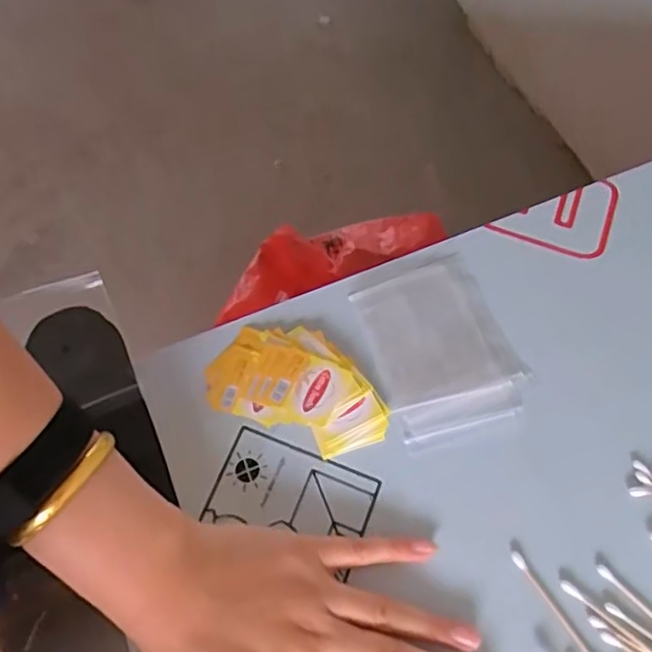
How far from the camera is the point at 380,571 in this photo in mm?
351

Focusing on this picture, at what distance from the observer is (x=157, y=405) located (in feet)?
1.297

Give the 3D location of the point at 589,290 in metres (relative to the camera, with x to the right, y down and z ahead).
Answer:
(0.175, -0.023, 0.426)

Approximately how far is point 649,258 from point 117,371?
359 mm

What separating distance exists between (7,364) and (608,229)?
1.267 ft

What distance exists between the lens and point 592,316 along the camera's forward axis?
1.369 ft

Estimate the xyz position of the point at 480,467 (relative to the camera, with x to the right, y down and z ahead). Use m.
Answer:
(0.090, 0.083, 0.375)

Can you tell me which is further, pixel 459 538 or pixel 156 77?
pixel 156 77

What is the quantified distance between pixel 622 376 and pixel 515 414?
75 millimetres

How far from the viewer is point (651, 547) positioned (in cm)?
35.2

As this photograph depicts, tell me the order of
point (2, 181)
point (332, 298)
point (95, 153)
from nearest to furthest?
point (332, 298) < point (2, 181) < point (95, 153)

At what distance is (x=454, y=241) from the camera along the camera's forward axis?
442 millimetres

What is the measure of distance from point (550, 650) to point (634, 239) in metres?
0.271

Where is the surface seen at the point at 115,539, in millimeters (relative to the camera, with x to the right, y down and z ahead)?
(-102, 104, 312)

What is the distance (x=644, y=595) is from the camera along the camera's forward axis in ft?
1.120

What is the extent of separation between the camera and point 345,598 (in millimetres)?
328

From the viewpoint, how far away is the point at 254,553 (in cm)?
33.2

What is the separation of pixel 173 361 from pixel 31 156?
84.1 cm

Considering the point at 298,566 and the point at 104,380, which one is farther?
the point at 104,380

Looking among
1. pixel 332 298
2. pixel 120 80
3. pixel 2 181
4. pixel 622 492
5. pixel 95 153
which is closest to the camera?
pixel 622 492

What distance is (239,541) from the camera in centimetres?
33.5

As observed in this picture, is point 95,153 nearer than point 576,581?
No

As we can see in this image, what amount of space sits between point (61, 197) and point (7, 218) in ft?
0.294
